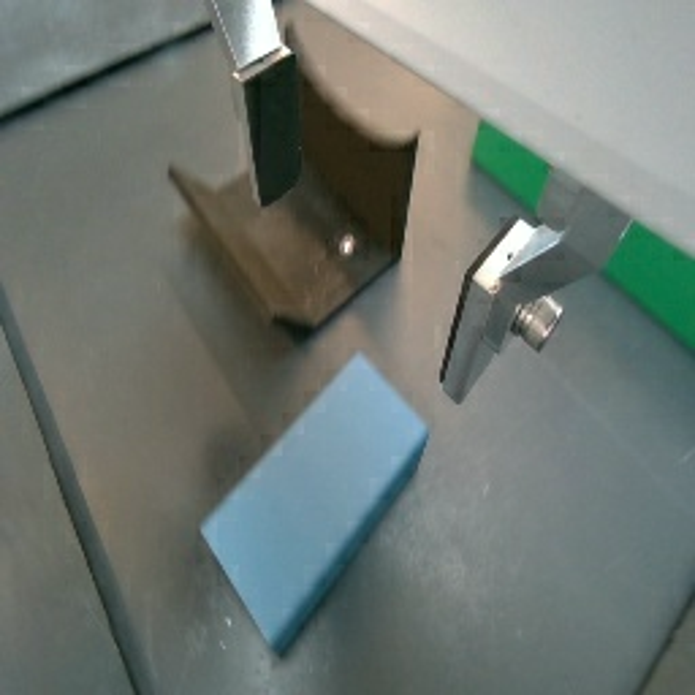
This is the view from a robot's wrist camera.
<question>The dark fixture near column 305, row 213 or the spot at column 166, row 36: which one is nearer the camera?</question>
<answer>Should be the dark fixture near column 305, row 213.</answer>
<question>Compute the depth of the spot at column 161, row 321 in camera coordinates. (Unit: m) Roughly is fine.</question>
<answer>Somewhere near 0.27m.</answer>
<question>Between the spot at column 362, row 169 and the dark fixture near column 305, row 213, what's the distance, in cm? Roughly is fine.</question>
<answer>It comes to 5cm.</answer>
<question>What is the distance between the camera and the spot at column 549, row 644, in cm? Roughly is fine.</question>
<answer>Estimated at 19cm.</answer>
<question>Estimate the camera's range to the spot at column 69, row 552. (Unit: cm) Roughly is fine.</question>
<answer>19cm from the camera.</answer>
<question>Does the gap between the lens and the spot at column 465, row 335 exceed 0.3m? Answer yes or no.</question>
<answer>No</answer>
